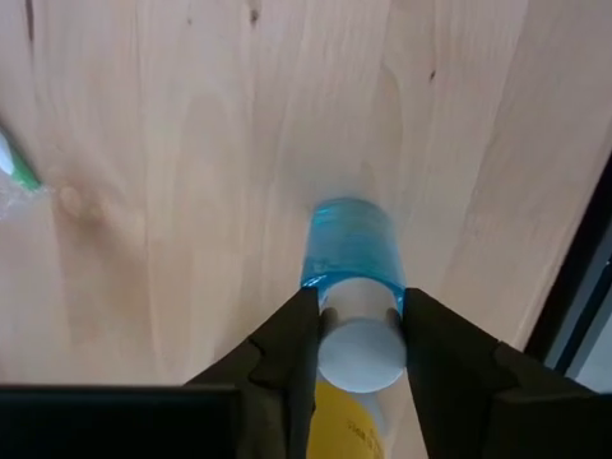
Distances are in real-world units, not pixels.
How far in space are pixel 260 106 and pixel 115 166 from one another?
0.07 metres

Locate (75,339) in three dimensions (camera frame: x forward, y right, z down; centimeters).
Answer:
(22.9, -12.7, 6.1)

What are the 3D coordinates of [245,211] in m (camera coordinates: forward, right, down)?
(0.186, -0.027, -0.008)

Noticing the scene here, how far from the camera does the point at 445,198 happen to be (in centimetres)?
17.3

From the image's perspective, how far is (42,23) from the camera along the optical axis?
163mm

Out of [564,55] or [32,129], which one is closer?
[564,55]

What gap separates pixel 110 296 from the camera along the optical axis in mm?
214

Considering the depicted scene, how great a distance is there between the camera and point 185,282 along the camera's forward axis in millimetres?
205

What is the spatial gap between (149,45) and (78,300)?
135mm

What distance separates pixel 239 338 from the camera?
0.22m

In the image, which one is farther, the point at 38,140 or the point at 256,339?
the point at 38,140

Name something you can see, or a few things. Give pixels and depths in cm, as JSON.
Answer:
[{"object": "white cap", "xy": [362, 351], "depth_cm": 9.6}]

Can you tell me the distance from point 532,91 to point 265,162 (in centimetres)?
10.8

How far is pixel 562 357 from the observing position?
0.20m

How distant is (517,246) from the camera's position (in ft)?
0.58

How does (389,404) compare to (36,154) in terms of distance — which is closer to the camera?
(36,154)

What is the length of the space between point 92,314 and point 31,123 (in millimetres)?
99

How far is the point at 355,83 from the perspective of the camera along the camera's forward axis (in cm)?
15.9
